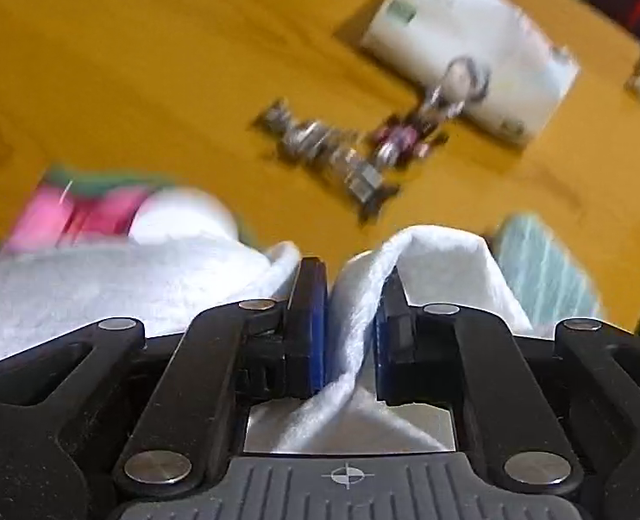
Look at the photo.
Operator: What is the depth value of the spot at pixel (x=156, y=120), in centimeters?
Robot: 41.1 centimeters
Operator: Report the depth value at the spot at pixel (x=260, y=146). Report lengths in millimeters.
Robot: 425 millimeters
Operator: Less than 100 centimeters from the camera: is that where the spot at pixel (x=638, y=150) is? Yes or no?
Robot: Yes
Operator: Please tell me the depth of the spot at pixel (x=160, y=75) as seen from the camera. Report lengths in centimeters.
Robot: 43.3 centimeters
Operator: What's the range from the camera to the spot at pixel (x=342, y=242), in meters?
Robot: 0.404 meters
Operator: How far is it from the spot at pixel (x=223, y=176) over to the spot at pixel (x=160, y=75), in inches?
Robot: 3.8 inches
